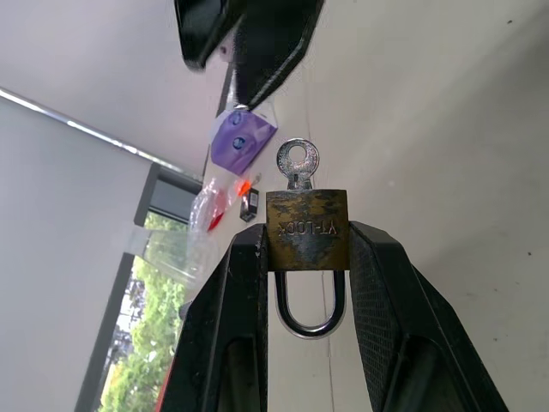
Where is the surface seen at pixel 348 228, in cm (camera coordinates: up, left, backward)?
(-0.6, -2.1, -9.5)

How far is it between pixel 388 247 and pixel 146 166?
94.4cm

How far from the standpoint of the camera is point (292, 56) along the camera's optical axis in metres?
0.11

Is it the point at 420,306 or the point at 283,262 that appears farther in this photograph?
the point at 283,262

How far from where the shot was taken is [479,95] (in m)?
0.21

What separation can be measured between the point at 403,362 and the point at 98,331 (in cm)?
90.7

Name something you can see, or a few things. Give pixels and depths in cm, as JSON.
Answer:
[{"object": "key", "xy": [298, 164], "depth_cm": 10.6}, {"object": "brass padlock", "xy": [306, 228], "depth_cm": 9.5}]

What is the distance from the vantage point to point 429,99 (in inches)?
9.78

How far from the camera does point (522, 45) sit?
200mm

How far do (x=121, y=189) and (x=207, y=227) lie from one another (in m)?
0.43

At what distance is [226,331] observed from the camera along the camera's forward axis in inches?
2.38

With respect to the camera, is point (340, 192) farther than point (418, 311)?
Yes

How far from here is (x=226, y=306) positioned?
6.4cm

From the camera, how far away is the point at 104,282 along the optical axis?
2.785 feet

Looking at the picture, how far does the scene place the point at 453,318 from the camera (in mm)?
63

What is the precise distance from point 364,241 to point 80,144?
959 millimetres

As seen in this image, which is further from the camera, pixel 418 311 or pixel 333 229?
pixel 333 229

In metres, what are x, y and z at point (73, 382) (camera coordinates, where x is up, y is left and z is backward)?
(-0.394, 0.453, -0.748)
